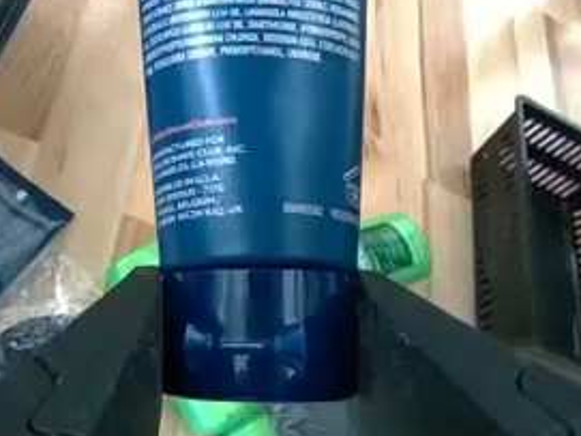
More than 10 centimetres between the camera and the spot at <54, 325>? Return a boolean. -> True
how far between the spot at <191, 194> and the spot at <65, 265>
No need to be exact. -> About 20 centimetres
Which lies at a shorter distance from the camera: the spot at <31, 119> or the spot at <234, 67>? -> The spot at <234, 67>
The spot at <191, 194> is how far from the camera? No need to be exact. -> About 10 centimetres
